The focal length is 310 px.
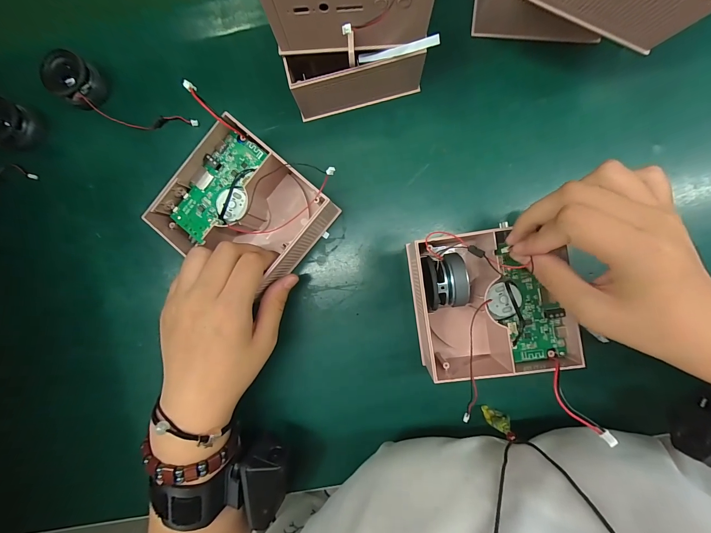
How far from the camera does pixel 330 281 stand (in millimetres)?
268

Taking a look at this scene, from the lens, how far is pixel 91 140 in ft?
0.896

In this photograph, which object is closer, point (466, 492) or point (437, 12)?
point (466, 492)

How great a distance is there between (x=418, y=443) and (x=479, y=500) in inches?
2.21

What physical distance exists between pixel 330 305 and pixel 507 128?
0.678 feet

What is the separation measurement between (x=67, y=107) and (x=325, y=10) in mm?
248

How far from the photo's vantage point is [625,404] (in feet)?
0.849

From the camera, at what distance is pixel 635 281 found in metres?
0.153

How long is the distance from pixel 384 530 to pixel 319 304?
0.155m

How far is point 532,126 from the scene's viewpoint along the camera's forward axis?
25.7 cm

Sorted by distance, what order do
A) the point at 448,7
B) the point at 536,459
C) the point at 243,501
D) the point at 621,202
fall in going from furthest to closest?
the point at 448,7, the point at 243,501, the point at 536,459, the point at 621,202

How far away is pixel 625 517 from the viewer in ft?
0.483

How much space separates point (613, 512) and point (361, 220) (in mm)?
228

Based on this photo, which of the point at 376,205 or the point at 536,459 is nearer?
the point at 536,459

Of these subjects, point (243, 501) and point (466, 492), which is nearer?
point (466, 492)

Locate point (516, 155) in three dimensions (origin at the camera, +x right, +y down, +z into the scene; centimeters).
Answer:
(13.1, -9.0, 25.6)

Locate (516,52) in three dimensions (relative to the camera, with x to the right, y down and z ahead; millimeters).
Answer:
(132, -176, 257)

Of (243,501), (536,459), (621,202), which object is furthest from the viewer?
(243,501)

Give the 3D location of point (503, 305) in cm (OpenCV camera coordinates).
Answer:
(10.6, 2.8, 22.4)

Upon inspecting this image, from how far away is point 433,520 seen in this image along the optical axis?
16.0 centimetres

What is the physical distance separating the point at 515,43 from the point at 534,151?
9.0cm

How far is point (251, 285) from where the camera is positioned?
8.13 inches

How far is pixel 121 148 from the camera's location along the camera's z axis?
0.272 meters
